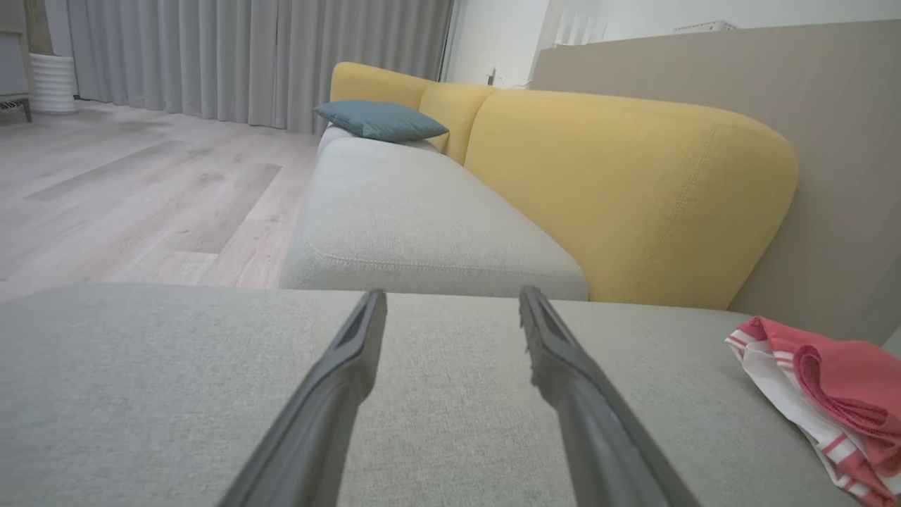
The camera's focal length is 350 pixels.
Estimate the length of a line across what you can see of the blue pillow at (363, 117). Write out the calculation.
True span ≈ 65.3 cm
Opposite edges: (314, 109), (447, 131)
Span in pixels = √((447 - 314)² + (131 - 109)²) = 135 px
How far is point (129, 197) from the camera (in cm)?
127.9
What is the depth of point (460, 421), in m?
0.239
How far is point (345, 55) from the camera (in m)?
3.078
